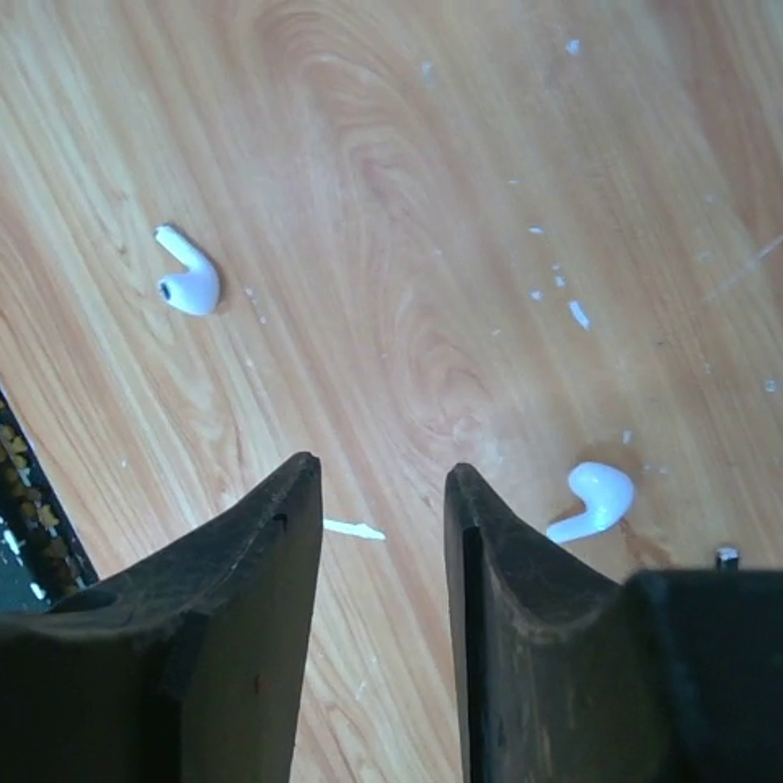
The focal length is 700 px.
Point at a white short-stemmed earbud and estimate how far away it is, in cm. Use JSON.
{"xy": [601, 485], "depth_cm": 19.8}
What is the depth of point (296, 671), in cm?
12.3
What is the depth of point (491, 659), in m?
0.07
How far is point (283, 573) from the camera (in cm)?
10.7
